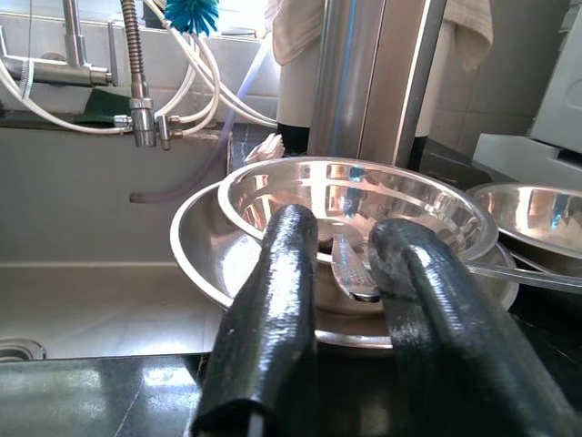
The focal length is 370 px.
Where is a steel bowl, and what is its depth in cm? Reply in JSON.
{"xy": [350, 193], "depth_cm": 22.8}
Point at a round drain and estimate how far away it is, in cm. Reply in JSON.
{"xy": [15, 350], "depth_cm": 43.1}
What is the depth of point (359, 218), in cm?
22.3
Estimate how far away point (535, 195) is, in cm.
26.0
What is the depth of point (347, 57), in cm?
33.2
